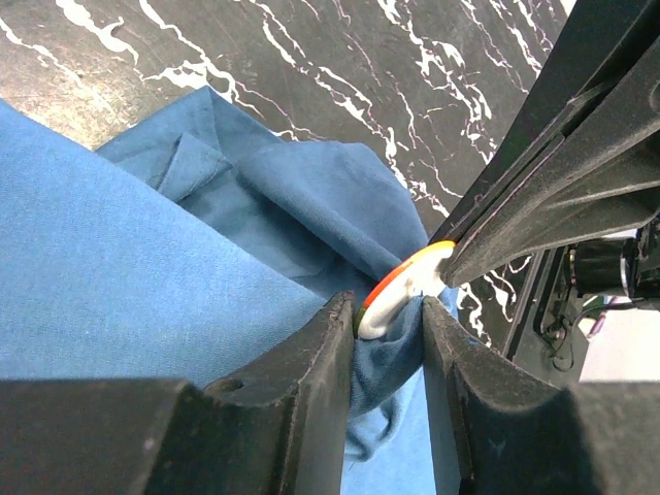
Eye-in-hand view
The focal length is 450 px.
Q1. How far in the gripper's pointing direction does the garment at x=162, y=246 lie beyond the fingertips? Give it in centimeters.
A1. Approximately 1.4cm.

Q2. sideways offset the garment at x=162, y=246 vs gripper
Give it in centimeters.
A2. Best guess: 7.4cm left.

